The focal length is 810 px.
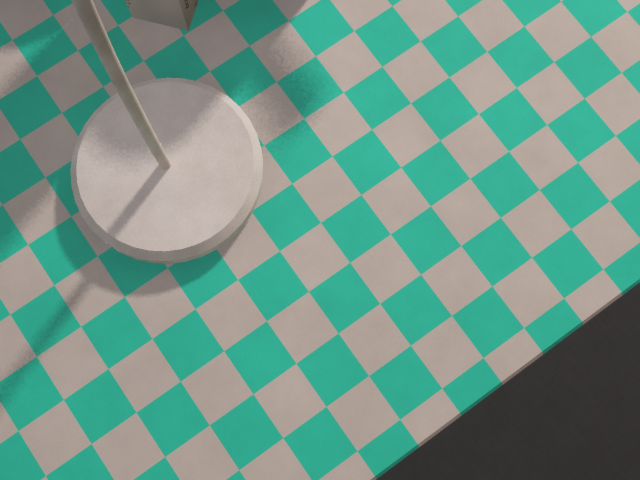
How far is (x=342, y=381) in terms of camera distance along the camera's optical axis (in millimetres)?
486

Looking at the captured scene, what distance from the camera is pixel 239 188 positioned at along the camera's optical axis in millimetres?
494

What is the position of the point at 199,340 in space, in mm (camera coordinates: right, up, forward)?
(-73, -61, 491)

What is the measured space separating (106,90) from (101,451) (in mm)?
228

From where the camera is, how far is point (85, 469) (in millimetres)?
474

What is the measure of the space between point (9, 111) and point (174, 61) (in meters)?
0.111

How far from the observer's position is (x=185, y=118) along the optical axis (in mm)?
504

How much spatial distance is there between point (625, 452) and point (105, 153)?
3.077 feet

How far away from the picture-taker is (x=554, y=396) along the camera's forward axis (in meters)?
1.171

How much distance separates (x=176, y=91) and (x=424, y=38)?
167 mm

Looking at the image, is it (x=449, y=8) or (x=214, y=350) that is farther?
(x=449, y=8)

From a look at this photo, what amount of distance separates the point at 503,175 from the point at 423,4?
12.9 centimetres

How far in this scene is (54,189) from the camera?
0.512 metres

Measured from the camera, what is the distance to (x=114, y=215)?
49.0 centimetres

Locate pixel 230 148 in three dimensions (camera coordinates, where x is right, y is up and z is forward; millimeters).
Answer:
(-55, 57, 499)

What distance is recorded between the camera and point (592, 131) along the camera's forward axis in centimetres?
52.1

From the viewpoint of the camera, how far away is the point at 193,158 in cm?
49.8

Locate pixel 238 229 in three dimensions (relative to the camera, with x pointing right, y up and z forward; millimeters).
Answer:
(-50, 6, 497)

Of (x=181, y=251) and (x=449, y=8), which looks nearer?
(x=181, y=251)

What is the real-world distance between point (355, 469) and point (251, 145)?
0.672ft
